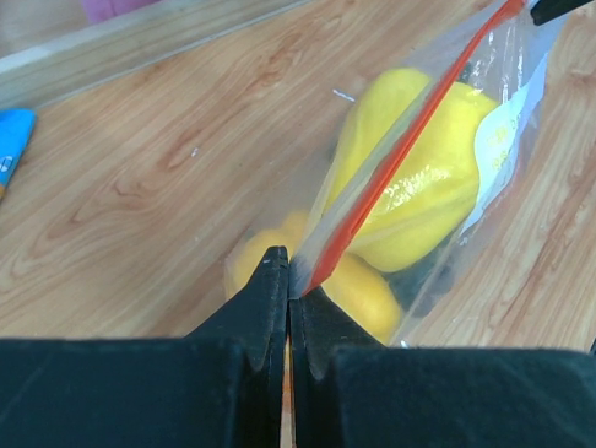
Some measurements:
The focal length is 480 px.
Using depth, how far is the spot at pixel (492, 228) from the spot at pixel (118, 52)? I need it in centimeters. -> Roughly 35.9cm.
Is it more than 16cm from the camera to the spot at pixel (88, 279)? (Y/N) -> Y
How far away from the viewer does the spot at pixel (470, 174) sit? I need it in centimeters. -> It's about 18.5cm away.
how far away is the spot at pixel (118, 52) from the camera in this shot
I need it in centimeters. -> 40.2cm from the camera.
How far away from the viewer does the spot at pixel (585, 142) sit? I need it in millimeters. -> About 482mm from the camera.
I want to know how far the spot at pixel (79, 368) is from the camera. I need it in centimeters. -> I'd say 3.4cm.
